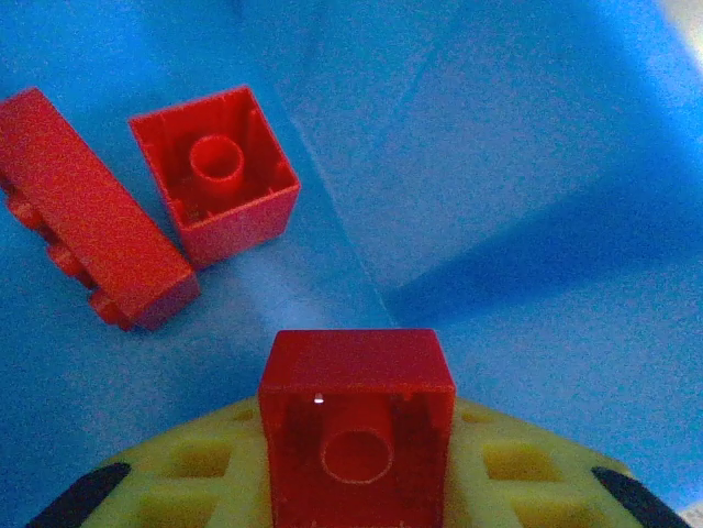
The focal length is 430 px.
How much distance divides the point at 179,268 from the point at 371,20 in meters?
0.077

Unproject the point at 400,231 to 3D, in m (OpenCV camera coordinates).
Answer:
(0.015, -0.010, 0.128)

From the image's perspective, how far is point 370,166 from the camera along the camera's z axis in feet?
0.423

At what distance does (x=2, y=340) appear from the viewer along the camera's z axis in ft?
0.388

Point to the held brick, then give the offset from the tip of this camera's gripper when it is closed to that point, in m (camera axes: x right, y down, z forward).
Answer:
(357, 430), offset (0.000, -0.007, -0.024)

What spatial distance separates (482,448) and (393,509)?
20 mm

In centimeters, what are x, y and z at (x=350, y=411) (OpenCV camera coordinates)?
(0.0, 2.4, 6.9)

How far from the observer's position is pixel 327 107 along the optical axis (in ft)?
0.452

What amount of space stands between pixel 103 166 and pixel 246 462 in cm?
8.5

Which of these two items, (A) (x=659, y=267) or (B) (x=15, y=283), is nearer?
(A) (x=659, y=267)

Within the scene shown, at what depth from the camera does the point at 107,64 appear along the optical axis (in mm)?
146

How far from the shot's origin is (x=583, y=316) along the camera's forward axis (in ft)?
0.272

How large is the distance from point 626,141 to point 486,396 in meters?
0.080

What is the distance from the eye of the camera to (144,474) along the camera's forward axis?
62 millimetres

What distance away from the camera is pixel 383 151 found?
120 millimetres

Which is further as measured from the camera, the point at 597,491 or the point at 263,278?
the point at 263,278

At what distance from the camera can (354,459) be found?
0.072m

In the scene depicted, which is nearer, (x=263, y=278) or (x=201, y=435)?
(x=201, y=435)
